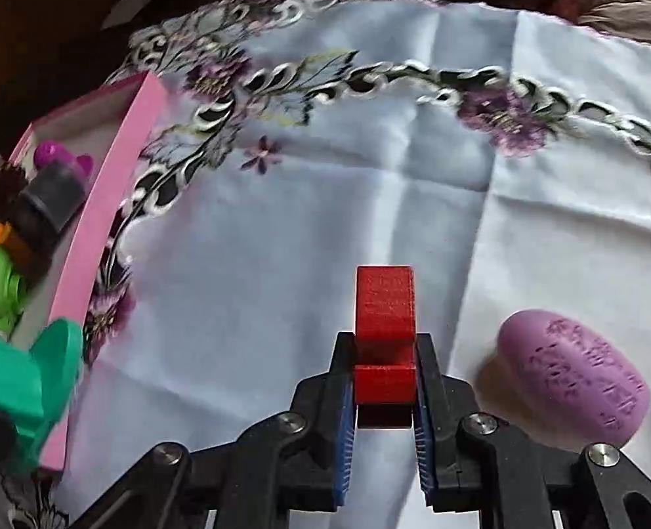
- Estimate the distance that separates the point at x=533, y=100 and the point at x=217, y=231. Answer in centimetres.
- 21.3 cm
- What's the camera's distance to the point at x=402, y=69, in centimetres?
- 25.5 cm
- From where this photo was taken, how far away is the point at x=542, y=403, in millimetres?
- 131 mm
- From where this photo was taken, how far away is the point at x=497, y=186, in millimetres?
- 200 mm
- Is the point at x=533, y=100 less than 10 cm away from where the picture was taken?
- no
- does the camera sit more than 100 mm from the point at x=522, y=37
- yes
